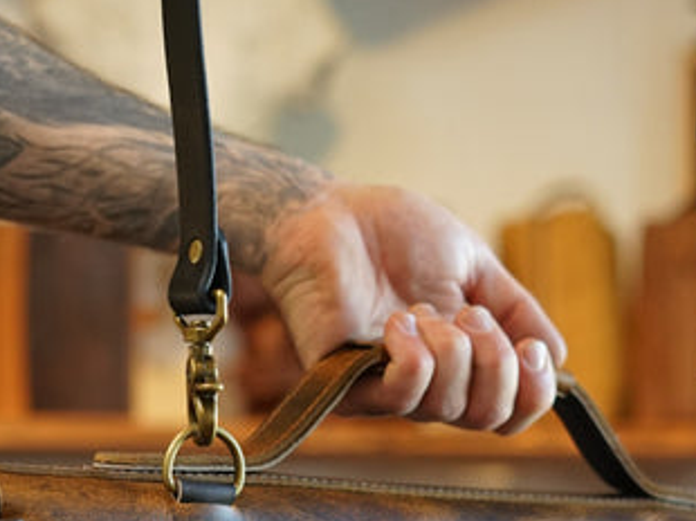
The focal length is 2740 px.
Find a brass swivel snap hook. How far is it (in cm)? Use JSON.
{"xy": [205, 398], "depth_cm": 97.8}
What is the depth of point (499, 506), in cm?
105.8
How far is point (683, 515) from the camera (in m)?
1.11
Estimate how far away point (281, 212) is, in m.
1.15
